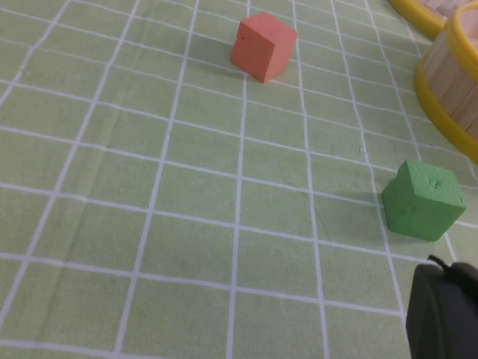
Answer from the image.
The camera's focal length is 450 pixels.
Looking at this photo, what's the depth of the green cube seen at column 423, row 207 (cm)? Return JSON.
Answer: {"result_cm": 27.1}
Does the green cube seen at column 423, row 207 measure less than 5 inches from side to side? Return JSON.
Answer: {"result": true}
